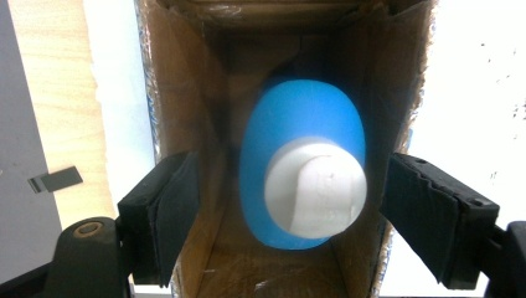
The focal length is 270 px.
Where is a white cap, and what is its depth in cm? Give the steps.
Position in the image: (314, 179)
Opposite edges: (264, 188), (366, 188)
Apparent span = 366 - 264 = 102 px
Real span ~ 3.1 cm
Distance = focal length * real span / apparent span = 270 * 3.1 / 102 = 8.2 cm
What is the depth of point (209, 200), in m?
0.179
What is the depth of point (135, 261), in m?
0.068
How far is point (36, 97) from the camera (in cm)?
27.3
